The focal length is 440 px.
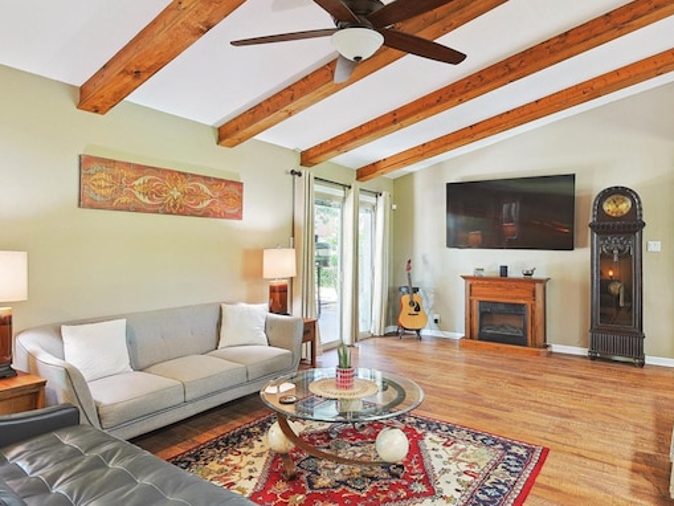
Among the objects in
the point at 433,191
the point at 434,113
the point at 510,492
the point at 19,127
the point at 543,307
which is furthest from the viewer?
the point at 433,191

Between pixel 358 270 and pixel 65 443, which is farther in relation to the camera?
pixel 358 270

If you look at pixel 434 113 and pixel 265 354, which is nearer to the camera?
pixel 265 354

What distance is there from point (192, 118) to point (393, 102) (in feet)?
6.54

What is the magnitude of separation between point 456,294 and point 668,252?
2684 mm

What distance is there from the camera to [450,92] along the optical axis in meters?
4.26

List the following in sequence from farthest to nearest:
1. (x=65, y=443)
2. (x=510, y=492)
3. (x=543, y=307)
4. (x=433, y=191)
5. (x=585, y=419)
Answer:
(x=433, y=191), (x=543, y=307), (x=585, y=419), (x=510, y=492), (x=65, y=443)

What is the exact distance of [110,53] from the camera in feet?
9.72

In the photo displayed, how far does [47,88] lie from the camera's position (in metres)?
3.11

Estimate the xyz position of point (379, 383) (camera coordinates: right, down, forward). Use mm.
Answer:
(284, 869, 2926)

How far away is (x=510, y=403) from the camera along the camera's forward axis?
3896mm

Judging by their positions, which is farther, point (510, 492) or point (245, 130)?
point (245, 130)

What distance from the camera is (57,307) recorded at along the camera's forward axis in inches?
125

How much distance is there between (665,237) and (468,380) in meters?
3.08

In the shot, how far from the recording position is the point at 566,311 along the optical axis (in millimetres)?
5837

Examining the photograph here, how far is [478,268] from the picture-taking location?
21.2 ft

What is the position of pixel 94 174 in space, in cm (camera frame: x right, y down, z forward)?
(-188, -61, 338)

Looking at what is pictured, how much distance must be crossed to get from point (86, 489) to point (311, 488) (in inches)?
47.2

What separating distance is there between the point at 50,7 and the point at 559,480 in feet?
13.3

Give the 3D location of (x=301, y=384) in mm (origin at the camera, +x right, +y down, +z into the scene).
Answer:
(-238, 879, 2929)

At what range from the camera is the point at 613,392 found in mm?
4213

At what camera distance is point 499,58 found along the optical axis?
395cm

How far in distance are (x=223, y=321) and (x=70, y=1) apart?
2.67 meters
